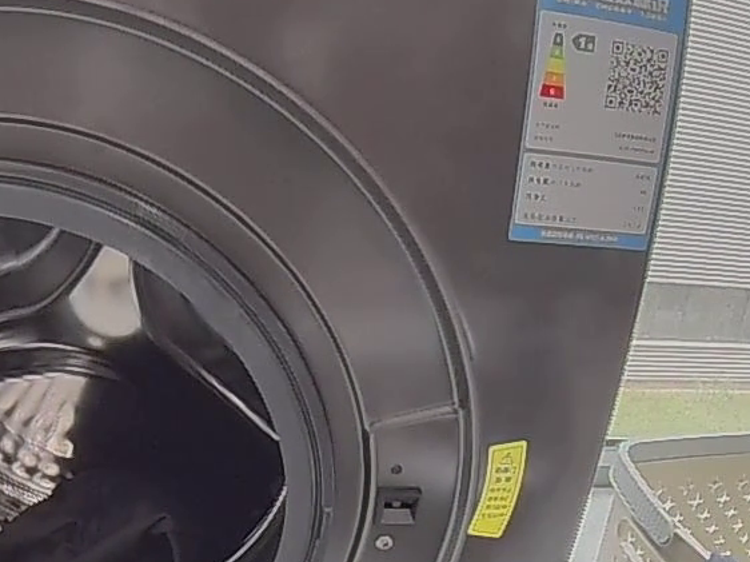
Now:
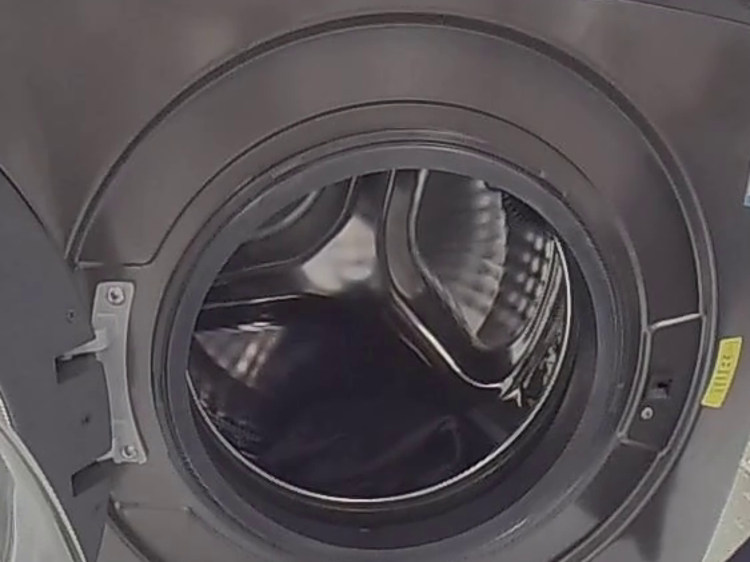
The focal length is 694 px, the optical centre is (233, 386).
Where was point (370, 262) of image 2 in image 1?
[136, 303]
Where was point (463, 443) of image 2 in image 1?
[183, 549]
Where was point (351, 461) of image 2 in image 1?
[60, 558]
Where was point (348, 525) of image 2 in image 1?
out of view
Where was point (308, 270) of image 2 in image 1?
[76, 311]
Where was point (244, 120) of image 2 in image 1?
out of view
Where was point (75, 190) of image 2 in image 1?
out of view
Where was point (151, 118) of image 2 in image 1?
out of view
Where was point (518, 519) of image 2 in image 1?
out of view
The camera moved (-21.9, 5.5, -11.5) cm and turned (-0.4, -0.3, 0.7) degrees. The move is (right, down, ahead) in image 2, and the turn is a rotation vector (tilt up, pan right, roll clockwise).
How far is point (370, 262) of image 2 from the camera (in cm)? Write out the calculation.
Match in image 1: (136, 303)
Lens distortion: small
Without the rotation = (136, 303) rotated by (0.4, 0.3, -0.7) degrees = (139, 299)
Shift in x = 139 - 370 = -231 px
Pixels from centre = 139 - 233 = -94 px
Depth = (focal length * move right - pixels from centre * move ahead) / shift = (694 * (-21.9) - (-94) * (-11.5)) / (-231) = (-15198.6 - 1081) / (-231) = -16279.6 / (-231) = 70.5 cm
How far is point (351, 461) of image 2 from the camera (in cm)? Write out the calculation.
Match in image 1: (60, 558)
Lens distortion: small
Without the rotation = (60, 558) rotated by (0.4, 0.3, -0.7) degrees = (66, 555)
Shift in x = 66 - 351 = -285 px
Pixels from centre = 66 - 233 = -167 px
Depth = (focal length * move right - pixels from centre * move ahead) / shift = (694 * (-21.9) - (-167) * (-11.5)) / (-285) = (-15198.6 - 1920.5) / (-285) = -17119.1 / (-285) = 60.1 cm
